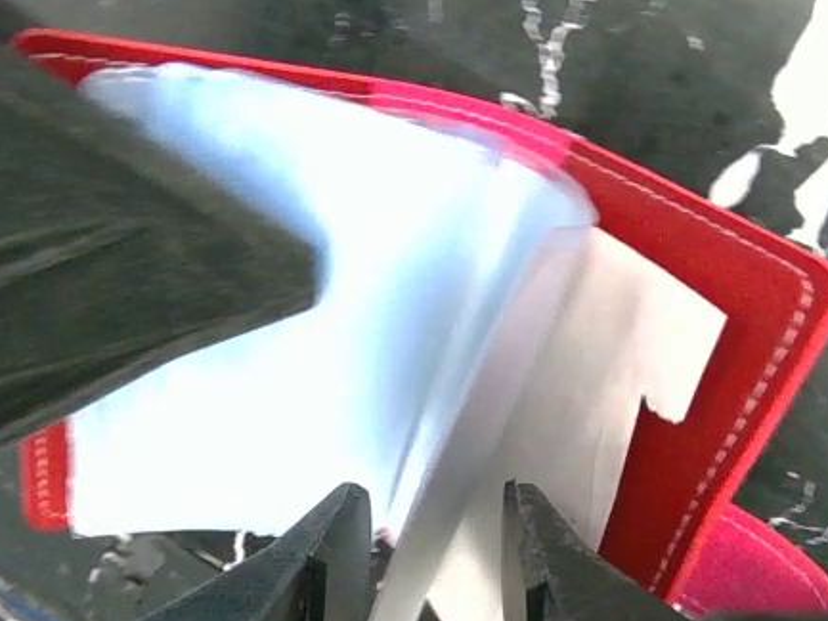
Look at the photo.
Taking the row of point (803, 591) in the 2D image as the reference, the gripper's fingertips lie above it.
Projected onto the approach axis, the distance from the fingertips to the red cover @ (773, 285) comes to 1.0 centimetres.
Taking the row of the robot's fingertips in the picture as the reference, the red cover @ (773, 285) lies above it.
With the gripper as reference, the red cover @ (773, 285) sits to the right.
